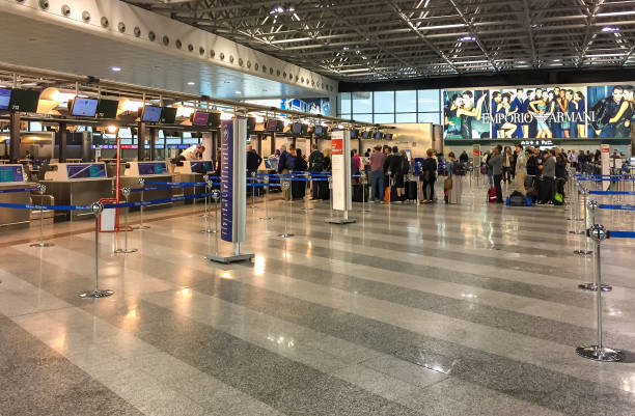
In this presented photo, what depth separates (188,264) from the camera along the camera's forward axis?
25.7 ft

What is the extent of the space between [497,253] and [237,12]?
15578 mm

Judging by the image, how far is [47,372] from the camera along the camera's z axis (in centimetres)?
385

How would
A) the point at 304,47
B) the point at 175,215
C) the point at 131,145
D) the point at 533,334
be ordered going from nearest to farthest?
the point at 533,334 → the point at 175,215 → the point at 304,47 → the point at 131,145

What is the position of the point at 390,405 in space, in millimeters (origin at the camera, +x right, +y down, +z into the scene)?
(456, 1230, 3350)

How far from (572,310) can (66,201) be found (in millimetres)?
11634

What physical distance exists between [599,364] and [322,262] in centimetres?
442

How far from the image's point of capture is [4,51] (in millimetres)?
19031

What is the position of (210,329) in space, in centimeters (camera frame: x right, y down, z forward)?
(-98, 110, 488)

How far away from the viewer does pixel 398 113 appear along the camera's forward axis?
1622 inches

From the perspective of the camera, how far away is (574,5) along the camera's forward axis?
66.9 ft

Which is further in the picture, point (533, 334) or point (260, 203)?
point (260, 203)

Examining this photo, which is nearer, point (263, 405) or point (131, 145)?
point (263, 405)

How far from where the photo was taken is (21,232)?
1107 cm

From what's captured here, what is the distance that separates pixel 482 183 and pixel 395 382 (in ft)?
95.6

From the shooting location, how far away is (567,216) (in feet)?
45.4

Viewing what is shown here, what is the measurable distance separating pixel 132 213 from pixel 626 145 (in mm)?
33352

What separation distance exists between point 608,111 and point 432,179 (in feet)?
77.5

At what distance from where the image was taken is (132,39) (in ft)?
57.2

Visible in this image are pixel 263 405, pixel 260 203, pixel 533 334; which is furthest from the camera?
pixel 260 203

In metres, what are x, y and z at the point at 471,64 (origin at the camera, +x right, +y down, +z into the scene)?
(9.81, -9.12, 34.19)

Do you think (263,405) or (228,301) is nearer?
(263,405)

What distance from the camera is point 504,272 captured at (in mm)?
7230
